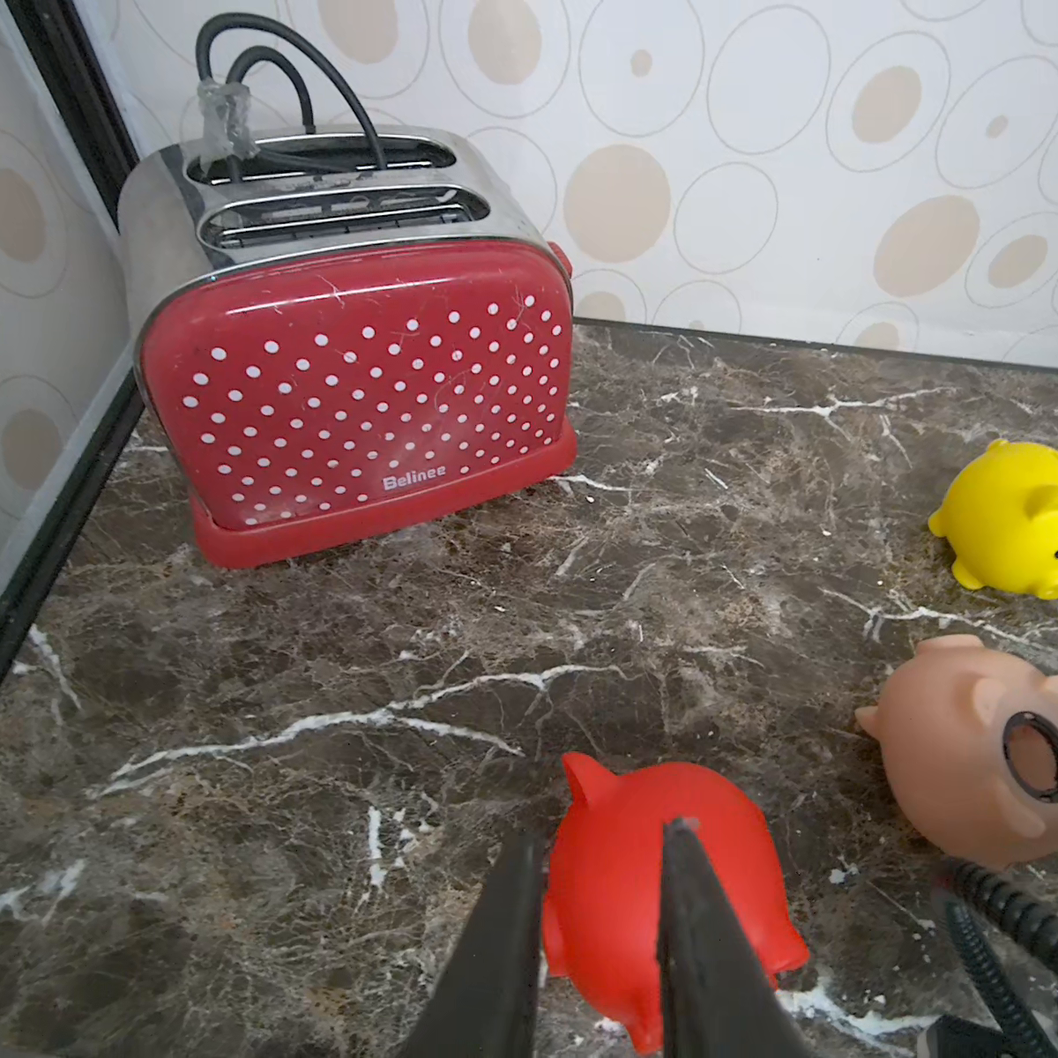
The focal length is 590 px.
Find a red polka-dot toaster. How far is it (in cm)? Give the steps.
Position in the image: (351, 310)
Opposite edges: (135, 364), (571, 314)
Apparent span = √((571 - 135)² + (364 - 314)²) = 439 px
True span ≈ 23.5 cm
Distance from the camera = focal length × true span / apparent span = 590 × 23.5 / 439 = 31.6 cm
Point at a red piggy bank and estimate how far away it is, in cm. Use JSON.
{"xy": [603, 865], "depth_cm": 26.2}
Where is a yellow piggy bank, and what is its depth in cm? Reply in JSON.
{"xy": [1026, 519], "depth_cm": 43.7}
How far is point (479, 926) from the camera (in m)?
0.073
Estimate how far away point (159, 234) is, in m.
0.312
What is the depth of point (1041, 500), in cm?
43.2
